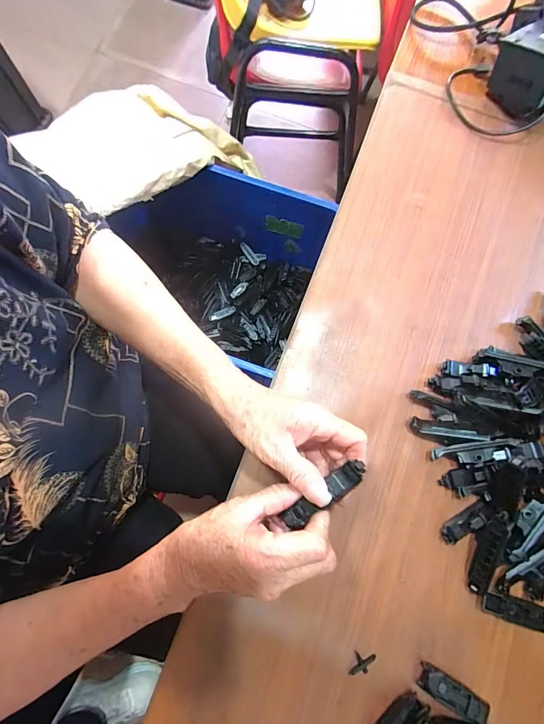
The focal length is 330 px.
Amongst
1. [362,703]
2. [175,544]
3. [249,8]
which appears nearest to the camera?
[175,544]

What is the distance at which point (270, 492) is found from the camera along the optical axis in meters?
0.251

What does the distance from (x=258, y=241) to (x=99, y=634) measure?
2.963 feet

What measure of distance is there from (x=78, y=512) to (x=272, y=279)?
30.54 inches

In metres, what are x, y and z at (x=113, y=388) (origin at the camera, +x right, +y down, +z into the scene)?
(-0.174, 0.033, 0.360)

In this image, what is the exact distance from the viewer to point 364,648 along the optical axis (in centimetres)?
28.0

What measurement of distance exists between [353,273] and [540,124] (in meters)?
0.317

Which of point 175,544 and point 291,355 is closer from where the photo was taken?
point 175,544

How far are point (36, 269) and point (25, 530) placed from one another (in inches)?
8.57

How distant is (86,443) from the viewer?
308mm

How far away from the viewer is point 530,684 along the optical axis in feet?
0.918

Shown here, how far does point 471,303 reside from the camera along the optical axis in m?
0.384

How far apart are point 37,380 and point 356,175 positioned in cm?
40.1

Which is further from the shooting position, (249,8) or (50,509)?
(249,8)

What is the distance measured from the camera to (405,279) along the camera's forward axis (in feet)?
1.245

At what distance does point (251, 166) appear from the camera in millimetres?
973

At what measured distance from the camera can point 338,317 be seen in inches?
14.64

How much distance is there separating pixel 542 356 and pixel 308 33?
81.8 cm

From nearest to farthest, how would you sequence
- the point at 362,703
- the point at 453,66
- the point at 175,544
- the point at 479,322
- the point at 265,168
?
the point at 175,544, the point at 362,703, the point at 479,322, the point at 453,66, the point at 265,168

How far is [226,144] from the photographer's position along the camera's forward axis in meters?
0.904

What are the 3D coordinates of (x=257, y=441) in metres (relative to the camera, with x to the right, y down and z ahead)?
(-0.011, 0.063, 0.247)

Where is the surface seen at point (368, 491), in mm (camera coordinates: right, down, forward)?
(98, 135, 323)

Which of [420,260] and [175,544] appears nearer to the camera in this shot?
[175,544]
